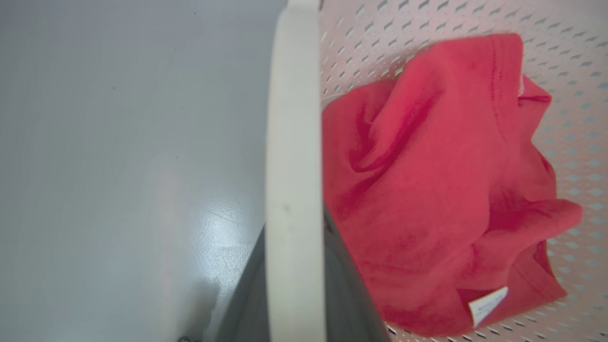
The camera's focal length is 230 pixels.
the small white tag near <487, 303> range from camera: 13.6cm
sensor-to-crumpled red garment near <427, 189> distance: 12.7cm
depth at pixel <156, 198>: 18.3cm
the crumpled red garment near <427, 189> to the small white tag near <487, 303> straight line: 8.5cm
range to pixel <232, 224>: 19.0cm
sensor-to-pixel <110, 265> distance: 17.6cm
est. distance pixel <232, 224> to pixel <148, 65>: 14.8cm
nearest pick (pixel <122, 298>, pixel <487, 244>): Pixel <487, 244>
